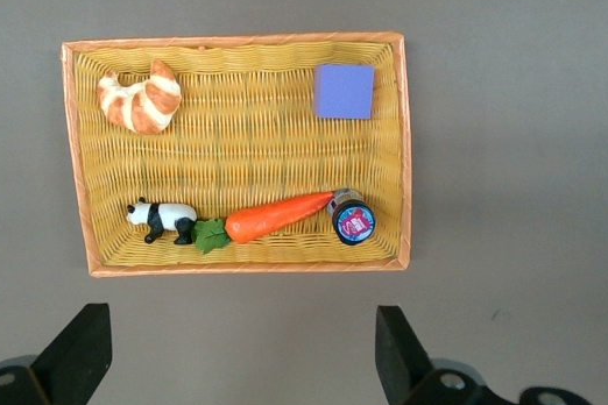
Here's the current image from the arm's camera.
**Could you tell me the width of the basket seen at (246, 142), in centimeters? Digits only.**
27.9

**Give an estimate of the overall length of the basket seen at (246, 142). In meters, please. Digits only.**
0.399

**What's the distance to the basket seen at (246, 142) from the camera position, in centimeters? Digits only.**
58.7

